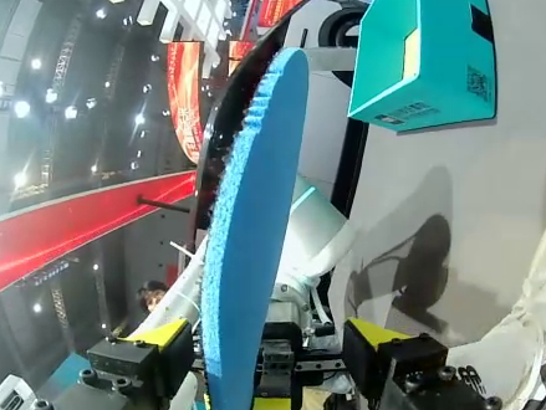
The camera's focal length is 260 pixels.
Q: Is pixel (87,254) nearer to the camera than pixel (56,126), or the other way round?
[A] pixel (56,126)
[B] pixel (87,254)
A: [A] pixel (56,126)
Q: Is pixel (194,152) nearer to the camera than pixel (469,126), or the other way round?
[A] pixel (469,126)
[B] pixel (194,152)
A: [A] pixel (469,126)
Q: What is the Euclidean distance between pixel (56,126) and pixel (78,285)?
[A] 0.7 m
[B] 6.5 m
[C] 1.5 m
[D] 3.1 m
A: [D] 3.1 m
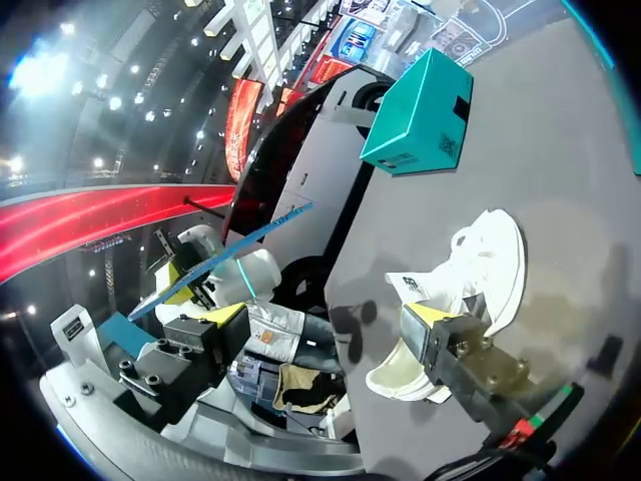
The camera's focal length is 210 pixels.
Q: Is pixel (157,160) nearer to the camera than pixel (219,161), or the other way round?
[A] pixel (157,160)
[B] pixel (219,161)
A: [A] pixel (157,160)
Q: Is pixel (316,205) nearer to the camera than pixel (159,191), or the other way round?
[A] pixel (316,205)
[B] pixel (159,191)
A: [A] pixel (316,205)
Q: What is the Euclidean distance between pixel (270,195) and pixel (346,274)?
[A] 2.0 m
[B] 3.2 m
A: [A] 2.0 m
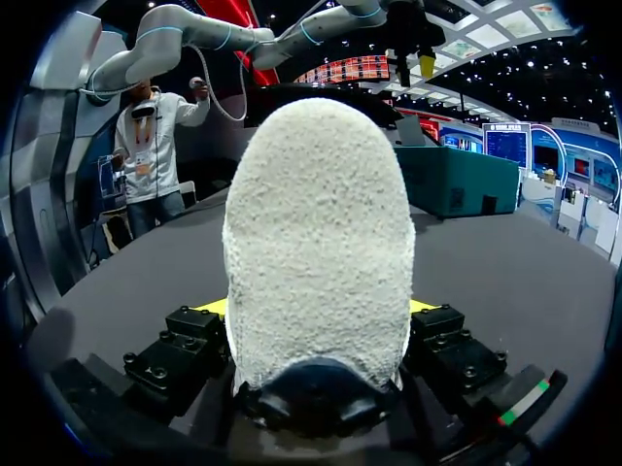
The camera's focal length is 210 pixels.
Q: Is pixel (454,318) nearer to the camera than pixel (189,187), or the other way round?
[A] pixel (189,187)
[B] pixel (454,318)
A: [B] pixel (454,318)
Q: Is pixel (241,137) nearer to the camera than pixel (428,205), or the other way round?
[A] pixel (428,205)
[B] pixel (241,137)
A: [A] pixel (428,205)
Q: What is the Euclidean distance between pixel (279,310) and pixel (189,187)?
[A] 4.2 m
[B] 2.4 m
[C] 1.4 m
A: [B] 2.4 m
